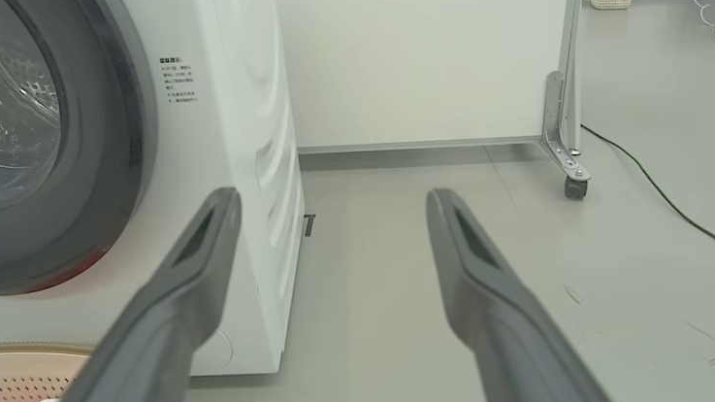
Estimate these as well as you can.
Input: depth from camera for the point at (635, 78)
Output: 171.1 cm.
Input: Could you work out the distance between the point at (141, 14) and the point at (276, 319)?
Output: 41.6 cm.
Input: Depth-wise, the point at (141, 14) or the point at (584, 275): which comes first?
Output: The point at (141, 14).
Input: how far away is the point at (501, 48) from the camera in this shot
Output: 103.1 cm.
